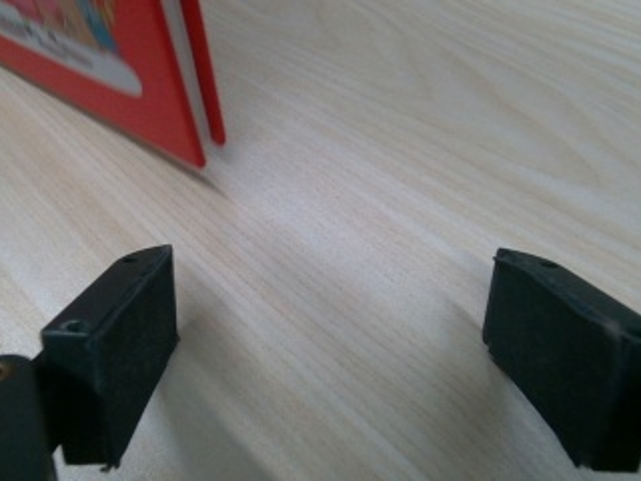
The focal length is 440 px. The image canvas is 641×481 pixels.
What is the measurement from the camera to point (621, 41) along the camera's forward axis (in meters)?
0.168

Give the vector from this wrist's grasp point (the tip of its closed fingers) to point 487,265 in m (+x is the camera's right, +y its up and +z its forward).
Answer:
(0.043, 0.000, 0.004)

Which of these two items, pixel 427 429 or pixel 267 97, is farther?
pixel 267 97

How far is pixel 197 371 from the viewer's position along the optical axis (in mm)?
98

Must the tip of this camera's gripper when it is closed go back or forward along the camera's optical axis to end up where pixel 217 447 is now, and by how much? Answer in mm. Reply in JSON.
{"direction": "back", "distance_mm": 23}

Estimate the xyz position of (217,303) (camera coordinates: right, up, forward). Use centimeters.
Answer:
(-2.6, -1.6, 10.6)

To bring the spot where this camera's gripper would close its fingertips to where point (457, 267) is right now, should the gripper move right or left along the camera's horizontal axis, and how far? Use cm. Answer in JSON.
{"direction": "right", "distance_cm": 3.5}

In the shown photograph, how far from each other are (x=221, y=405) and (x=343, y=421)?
0.027m

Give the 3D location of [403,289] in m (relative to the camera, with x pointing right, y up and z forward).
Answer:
(0.021, -0.012, 0.111)

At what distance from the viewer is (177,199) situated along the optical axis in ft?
0.395

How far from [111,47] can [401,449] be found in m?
0.112

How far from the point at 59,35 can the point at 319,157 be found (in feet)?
0.254

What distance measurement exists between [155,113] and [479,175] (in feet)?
0.304

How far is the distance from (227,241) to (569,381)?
0.081 metres

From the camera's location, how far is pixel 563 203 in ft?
0.421

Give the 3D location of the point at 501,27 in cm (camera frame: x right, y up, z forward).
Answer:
(6.8, 8.0, 16.8)

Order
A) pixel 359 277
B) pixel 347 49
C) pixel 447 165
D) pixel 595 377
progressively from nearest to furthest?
pixel 595 377, pixel 359 277, pixel 447 165, pixel 347 49

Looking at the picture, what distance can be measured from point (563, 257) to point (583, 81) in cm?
7.4

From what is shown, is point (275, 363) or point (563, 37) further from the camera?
point (563, 37)

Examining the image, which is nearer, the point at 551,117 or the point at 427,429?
the point at 427,429

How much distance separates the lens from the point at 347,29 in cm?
16.3

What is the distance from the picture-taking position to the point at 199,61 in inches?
3.93

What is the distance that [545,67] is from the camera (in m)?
0.158

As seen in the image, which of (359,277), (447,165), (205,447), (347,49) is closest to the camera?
(205,447)

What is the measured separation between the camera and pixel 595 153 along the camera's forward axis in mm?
139

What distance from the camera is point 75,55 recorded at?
0.110m

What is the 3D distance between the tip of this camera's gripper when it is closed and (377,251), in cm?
1.5
